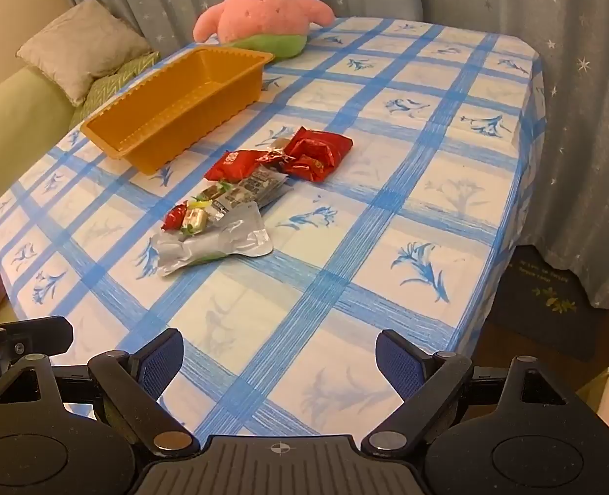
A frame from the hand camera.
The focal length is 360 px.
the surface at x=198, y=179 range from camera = 43.2 centimetres.
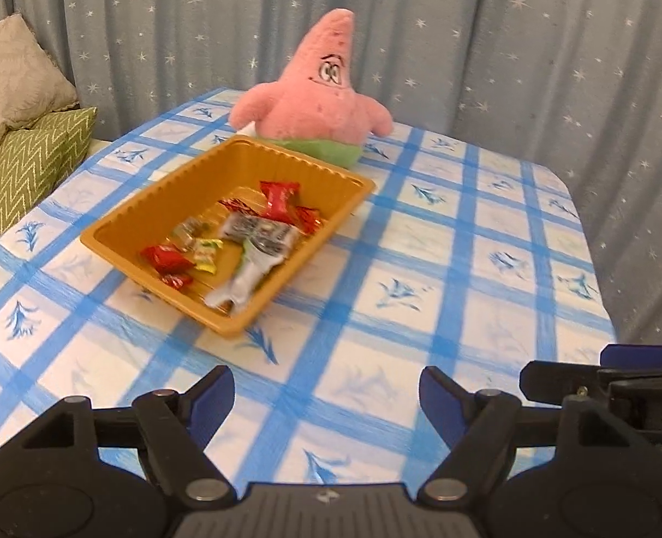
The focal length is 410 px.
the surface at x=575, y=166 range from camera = 76.1 centimetres.
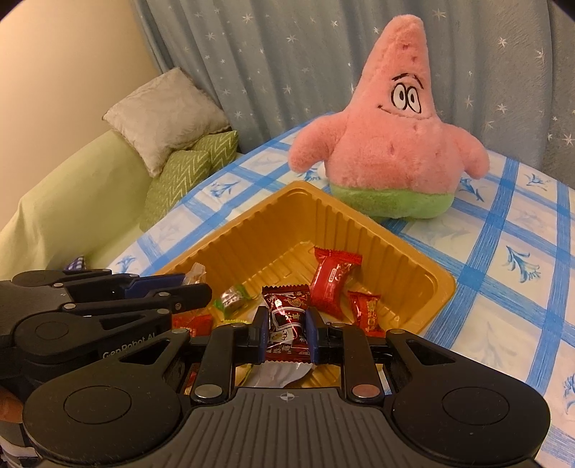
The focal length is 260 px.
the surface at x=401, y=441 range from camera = 3.9 centimetres.
